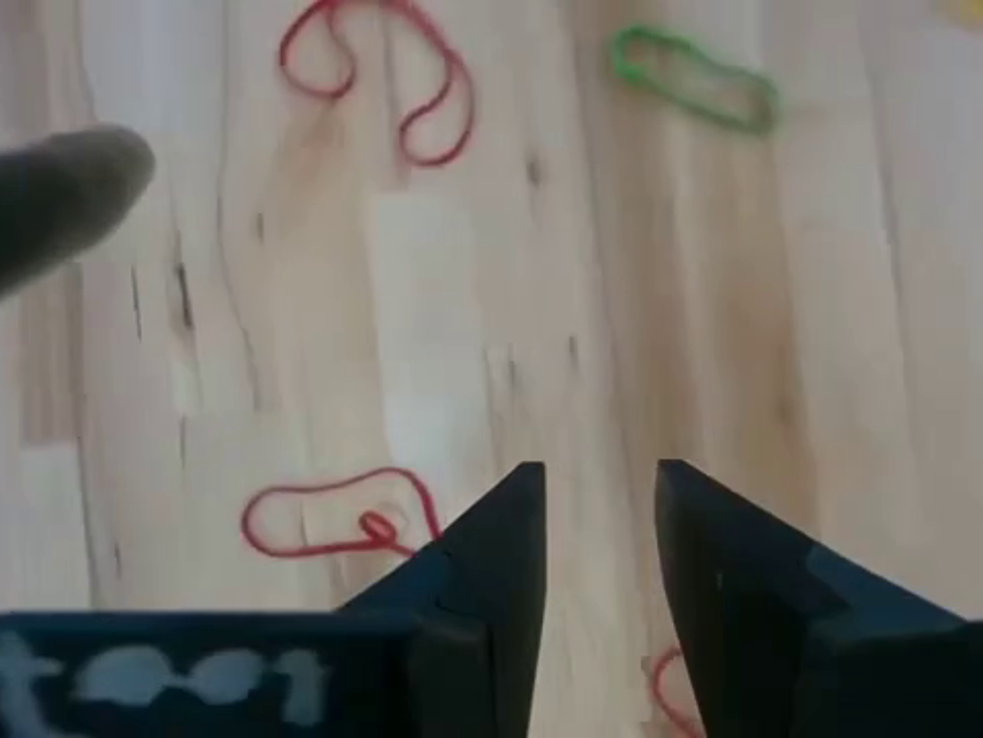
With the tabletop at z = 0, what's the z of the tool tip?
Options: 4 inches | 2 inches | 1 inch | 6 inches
6 inches
